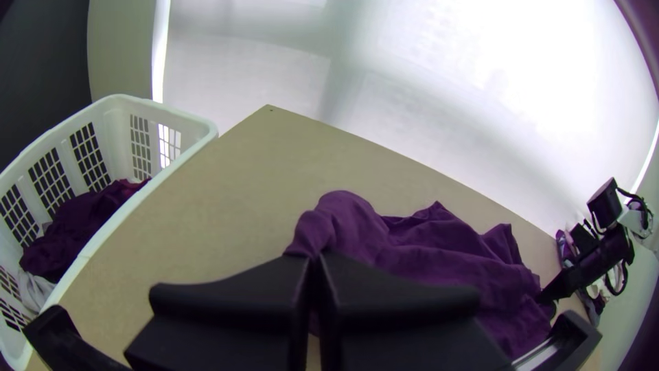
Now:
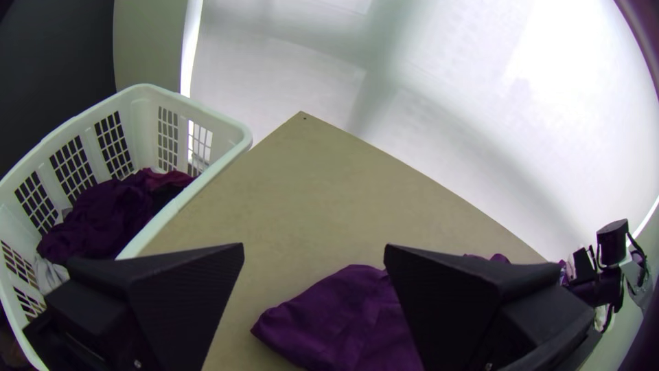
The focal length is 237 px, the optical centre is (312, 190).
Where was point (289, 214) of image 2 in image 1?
[254, 197]
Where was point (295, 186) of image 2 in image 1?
[260, 170]
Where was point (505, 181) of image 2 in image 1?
[487, 154]
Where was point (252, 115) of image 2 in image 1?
[223, 117]
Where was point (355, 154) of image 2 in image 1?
[325, 138]
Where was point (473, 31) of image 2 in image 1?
[433, 5]
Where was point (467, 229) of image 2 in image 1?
[453, 203]
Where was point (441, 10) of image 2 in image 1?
out of view
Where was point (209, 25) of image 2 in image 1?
[177, 29]
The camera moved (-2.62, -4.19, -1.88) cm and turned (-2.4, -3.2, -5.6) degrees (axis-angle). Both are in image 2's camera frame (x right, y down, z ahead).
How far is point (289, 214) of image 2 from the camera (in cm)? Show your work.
In image 1: (254, 197)
Lens distortion: small
Without the rotation = (254, 197) rotated by (2.4, 3.2, 5.6) degrees = (268, 182)
Shift in y = 182 - 214 = -32 px
Pixels from centre = 182 - 190 = -8 px
Depth = (focal length · move down - pixels from centre · move ahead) / shift = (237 · (-4.19) - (-8) · (-1.88)) / (-32) = (-993.03 - 15.04) / (-32) = -1008.07 / (-32) = 31.5 cm
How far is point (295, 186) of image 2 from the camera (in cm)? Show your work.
In image 1: (260, 170)
Lens distortion: small
Without the rotation = (260, 170) rotated by (2.4, 3.2, 5.6) degrees = (276, 156)
Shift in y = 156 - 186 = -30 px
Pixels from centre = 156 - 190 = -34 px
Depth = (focal length · move down - pixels from centre · move ahead) / shift = (237 · (-4.19) - (-34) · (-1.88)) / (-30) = (-993.03 - 63.92) / (-30) = -1056.95 / (-30) = 35.2 cm
